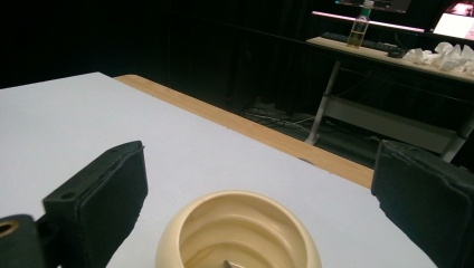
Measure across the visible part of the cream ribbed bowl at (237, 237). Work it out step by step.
Physical size ≈ 9.2 cm
Opposite edges: (166, 229), (306, 229)
Size in pixels = 306 - 166 = 140 px
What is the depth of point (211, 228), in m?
0.20
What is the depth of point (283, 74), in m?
2.09
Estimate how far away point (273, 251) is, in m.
0.20
